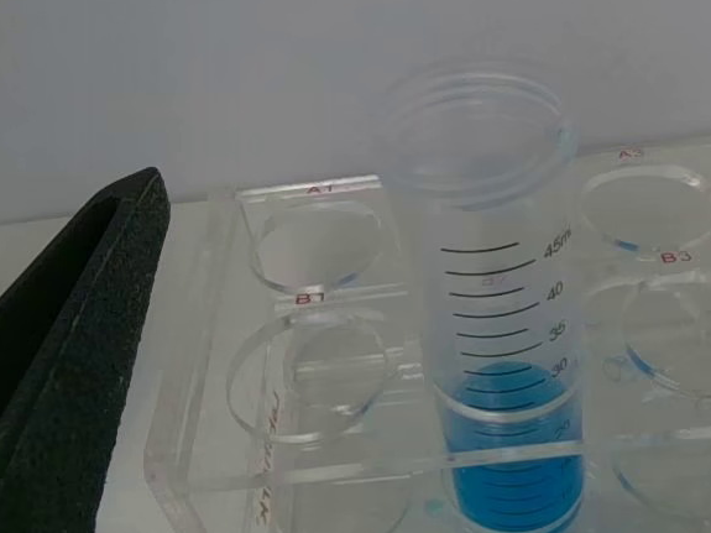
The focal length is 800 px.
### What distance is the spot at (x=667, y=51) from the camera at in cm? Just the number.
27.0

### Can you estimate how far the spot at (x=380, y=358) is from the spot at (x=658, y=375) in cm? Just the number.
8.1

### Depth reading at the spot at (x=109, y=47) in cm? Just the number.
27.2

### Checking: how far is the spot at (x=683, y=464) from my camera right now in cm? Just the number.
20.3

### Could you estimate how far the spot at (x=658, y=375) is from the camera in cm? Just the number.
22.1

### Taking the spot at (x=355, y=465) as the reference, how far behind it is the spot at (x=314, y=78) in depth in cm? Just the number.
6.2

